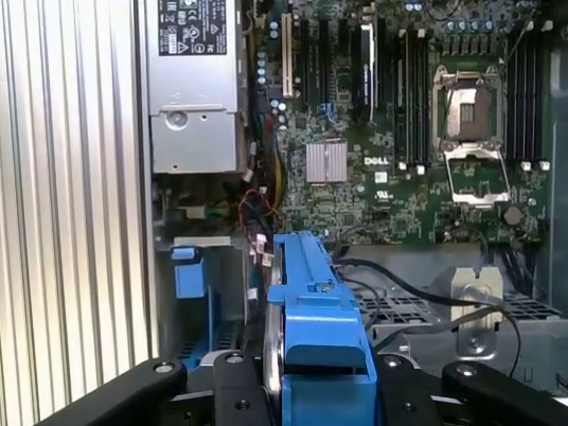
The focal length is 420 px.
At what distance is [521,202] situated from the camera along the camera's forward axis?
1.585ft

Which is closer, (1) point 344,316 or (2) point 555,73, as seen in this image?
(1) point 344,316

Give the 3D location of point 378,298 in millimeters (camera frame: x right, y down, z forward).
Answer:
(106, 95, 474)

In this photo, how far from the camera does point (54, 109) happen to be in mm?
478

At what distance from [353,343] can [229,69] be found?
0.855ft

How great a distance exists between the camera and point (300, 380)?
0.332 feet

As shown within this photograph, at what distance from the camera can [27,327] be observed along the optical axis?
50.1 centimetres

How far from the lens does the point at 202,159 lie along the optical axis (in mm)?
320

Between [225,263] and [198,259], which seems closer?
[198,259]

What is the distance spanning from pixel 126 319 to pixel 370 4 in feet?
1.438

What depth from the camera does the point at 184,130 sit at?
1.038 ft

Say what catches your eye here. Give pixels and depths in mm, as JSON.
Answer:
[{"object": "blue bracket", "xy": [318, 349], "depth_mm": 101}, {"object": "green motherboard", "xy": [407, 125], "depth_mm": 465}]

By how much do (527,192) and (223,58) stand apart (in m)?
0.374

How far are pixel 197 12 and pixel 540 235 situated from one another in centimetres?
43.7

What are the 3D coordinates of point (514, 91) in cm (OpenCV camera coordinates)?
(25.5, -13.4, 46.8)

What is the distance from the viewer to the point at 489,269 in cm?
40.1

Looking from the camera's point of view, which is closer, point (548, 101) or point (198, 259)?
point (198, 259)

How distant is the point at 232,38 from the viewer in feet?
1.020
